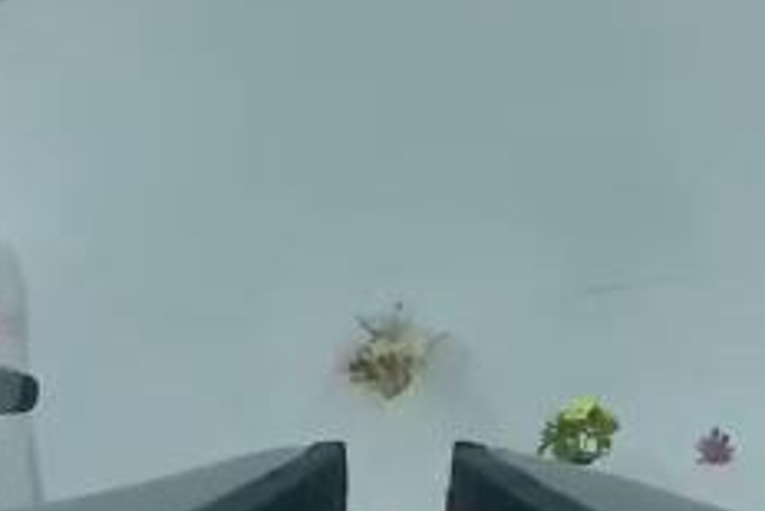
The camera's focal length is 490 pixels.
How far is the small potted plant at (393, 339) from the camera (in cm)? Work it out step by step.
Actual size ≈ 13.4 cm
Edge pixels: (369, 388), (408, 311)
Apparent size = sqrt((408 - 369)^2 + (388 - 311)^2) = 86 px
Depth = focal length * actual size / apparent size = 490 * 13.4 / 86 = 76.3 cm
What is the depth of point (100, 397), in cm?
95.1
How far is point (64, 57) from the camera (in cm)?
120.7
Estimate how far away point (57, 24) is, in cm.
124.9
